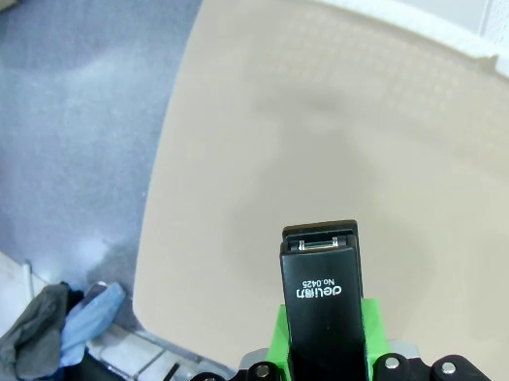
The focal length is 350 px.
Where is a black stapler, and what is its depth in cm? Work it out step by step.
Position in the image: (322, 299)
Endpoints: (289, 337), (363, 331)
Span in pixels = √((363 − 289)² + (337 − 331)²) = 74 px
True span ≈ 2.7 cm
Distance from the camera = focal length × true span / span in pixels = 350 × 2.7 / 74 = 12.8 cm
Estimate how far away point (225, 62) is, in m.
0.326
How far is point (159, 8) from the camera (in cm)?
115.3
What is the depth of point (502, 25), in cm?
23.9
